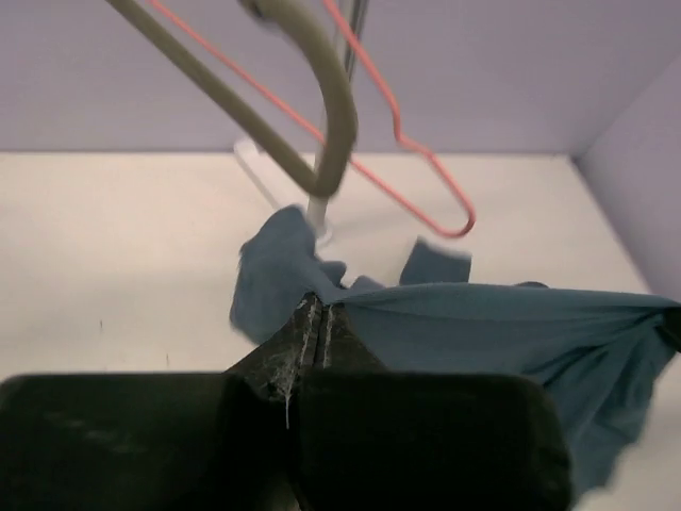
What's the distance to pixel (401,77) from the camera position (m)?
0.587 m

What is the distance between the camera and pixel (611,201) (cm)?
76.8 cm

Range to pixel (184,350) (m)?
0.474 m

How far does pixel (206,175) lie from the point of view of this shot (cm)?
60.8 cm

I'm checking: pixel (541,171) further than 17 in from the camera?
yep

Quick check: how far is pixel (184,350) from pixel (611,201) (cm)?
77.0 cm

